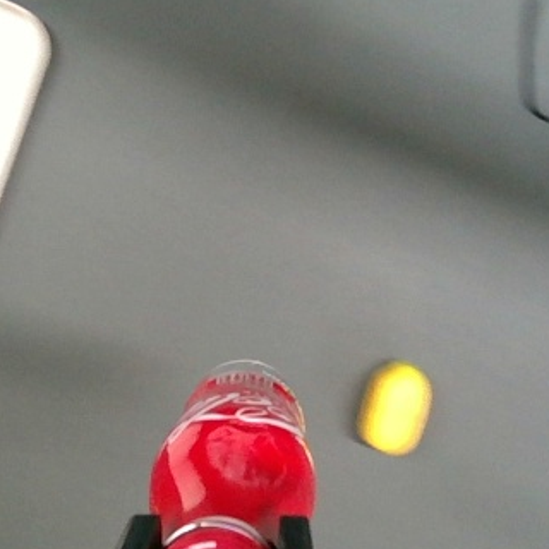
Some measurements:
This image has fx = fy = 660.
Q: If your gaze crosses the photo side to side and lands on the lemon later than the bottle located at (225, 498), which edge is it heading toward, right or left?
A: right
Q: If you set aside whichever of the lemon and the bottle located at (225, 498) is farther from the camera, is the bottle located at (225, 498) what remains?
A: yes
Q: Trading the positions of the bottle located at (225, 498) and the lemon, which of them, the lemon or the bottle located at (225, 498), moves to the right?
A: the bottle
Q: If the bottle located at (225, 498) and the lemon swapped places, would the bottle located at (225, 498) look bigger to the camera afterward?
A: no
